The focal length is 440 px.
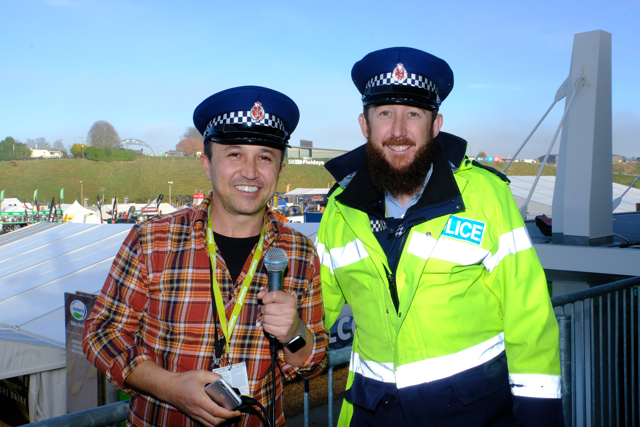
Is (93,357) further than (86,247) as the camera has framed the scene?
No

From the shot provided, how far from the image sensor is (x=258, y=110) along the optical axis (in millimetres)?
1982

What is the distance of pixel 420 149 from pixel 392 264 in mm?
586

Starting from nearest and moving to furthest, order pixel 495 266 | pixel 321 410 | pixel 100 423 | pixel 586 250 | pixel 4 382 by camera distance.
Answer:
pixel 100 423 < pixel 495 266 < pixel 586 250 < pixel 321 410 < pixel 4 382

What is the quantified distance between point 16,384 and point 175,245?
10071mm

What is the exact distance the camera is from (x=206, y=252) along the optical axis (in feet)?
5.96

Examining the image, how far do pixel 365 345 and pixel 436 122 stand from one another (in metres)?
1.13

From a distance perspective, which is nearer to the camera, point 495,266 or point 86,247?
point 495,266

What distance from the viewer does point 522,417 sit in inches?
65.6

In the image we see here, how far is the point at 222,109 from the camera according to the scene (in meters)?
1.99

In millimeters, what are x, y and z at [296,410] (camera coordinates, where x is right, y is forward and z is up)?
(-460, 8758, -3890)

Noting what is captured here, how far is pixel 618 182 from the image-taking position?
5656 cm

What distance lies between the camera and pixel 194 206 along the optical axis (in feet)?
6.57

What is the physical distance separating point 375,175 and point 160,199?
25.4 metres

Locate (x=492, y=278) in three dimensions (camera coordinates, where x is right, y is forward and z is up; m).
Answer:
(0.70, 1.81, -0.27)

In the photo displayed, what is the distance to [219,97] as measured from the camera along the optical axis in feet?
6.59

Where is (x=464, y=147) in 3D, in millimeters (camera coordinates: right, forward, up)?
(654, 2010, 298)

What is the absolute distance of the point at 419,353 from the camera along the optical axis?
1.74 m

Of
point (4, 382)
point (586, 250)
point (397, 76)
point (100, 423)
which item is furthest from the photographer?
point (4, 382)

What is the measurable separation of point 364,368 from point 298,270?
0.51 m

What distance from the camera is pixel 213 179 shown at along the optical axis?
1916 mm

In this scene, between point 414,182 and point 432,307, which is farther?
point 414,182

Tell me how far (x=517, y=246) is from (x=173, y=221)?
54.8 inches
